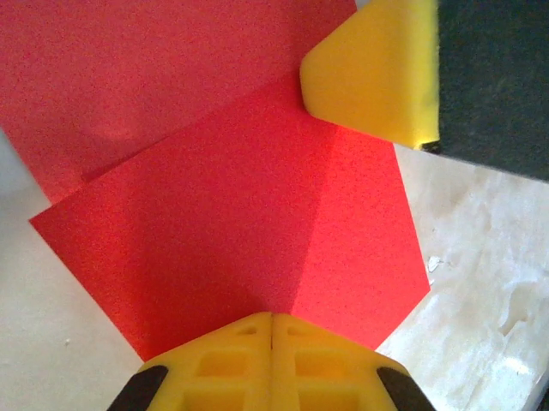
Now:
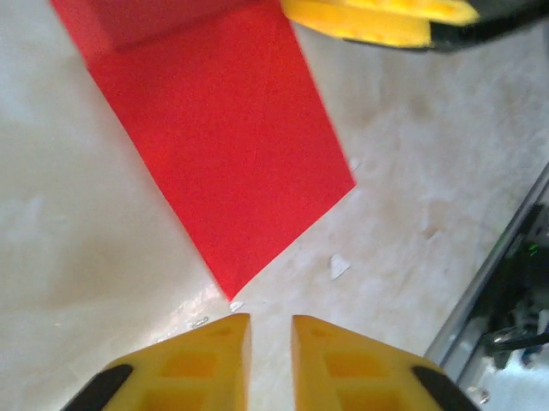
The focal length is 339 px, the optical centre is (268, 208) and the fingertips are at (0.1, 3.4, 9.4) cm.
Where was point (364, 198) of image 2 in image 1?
[440, 305]
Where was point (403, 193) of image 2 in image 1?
[485, 287]
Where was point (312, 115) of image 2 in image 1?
[390, 211]
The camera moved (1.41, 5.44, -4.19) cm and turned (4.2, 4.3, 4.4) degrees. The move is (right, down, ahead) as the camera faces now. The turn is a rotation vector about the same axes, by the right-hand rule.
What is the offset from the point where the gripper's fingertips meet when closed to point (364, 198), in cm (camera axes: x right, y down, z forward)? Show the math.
Match in image 1: (440, 305)
Lens distortion: small
Without the rotation = (440, 305) rotated by (-4.2, -4.3, -4.4) degrees = (420, 316)
Shift in y = 316 - 198 = 118 px
Pixels from centre = 316 - 208 = 108 px
Depth = (focal length * move down - pixels from centre * move ahead) / shift = (339 * 5.44 - 108 * (-4.19)) / 118 = (1844.16 - (-452.52)) / 118 = 2296.68 / 118 = 19.5 cm
Right of the camera = (x - centre x) * depth / focal length = (364 - 268) * 19.5 / 339 = 5.5 cm
Down from the camera = (y - centre y) * depth / focal length = (198 - 208) * 19.5 / 339 = -0.6 cm
From the fingertips = (right, down, depth) - fingertips = (5.5, -0.6, 19.5) - (0.1, 3.4, 9.4) = (5.4, -4.0, 10.1) cm
Between the fingers? no
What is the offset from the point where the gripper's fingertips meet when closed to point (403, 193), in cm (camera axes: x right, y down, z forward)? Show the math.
Match in image 1: (485, 287)
Lens distortion: small
Without the rotation = (485, 287) rotated by (-4.2, -4.3, -4.4) degrees = (460, 294)
Shift in y = 294 - 193 = 101 px
Pixels from centre = 294 - 208 = 86 px
Depth = (focal length * move down - pixels from centre * move ahead) / shift = (339 * 5.44 - 86 * (-4.19)) / 101 = (1844.16 - (-360.34)) / 101 = 2204.5 / 101 = 21.8 cm
Right of the camera = (x - centre x) * depth / focal length = (403 - 268) * 21.8 / 339 = 8.7 cm
Down from the camera = (y - centre y) * depth / focal length = (193 - 208) * 21.8 / 339 = -1.0 cm
From the fingertips = (right, down, depth) - fingertips = (8.7, -1.0, 21.8) - (0.1, 3.4, 9.4) = (8.6, -4.4, 12.4) cm
Between the fingers? no
